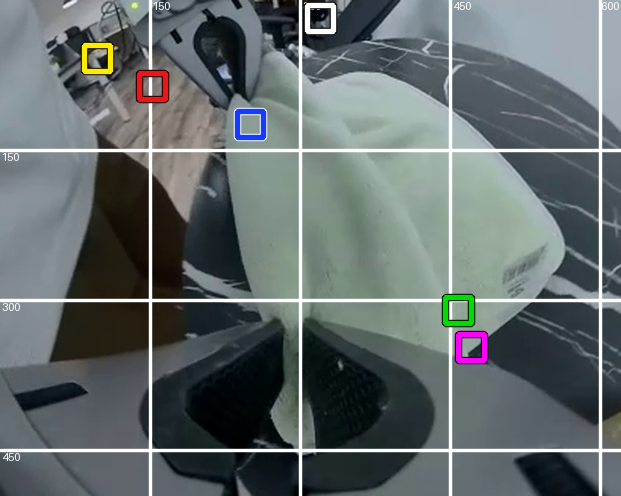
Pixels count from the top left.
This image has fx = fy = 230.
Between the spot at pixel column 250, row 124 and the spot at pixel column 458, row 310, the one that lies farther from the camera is the spot at pixel column 250, row 124.
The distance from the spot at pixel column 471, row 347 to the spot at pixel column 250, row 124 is 22 cm.
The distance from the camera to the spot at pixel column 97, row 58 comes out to 194 cm.
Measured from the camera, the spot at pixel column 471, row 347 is 12 cm away.
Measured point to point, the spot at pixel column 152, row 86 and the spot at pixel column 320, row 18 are 210 cm apart.
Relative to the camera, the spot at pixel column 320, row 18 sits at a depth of 174 cm.
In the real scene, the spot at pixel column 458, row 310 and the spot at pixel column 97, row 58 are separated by 487 cm, point to point.
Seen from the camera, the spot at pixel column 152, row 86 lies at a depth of 188 cm.
